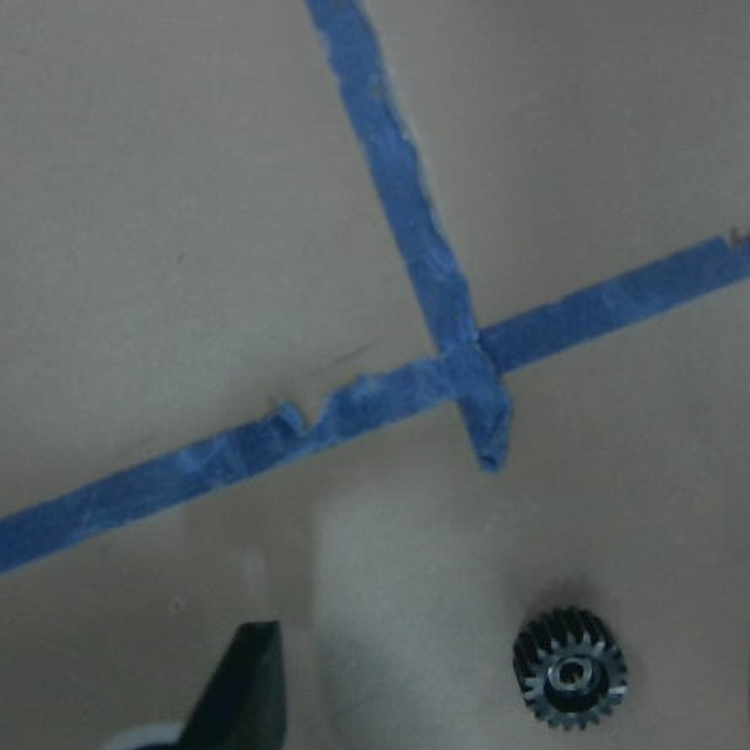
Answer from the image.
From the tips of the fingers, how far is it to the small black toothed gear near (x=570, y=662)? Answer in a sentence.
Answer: The Euclidean distance from the gripper fingertips to the small black toothed gear near (x=570, y=662) is 1.3 centimetres.
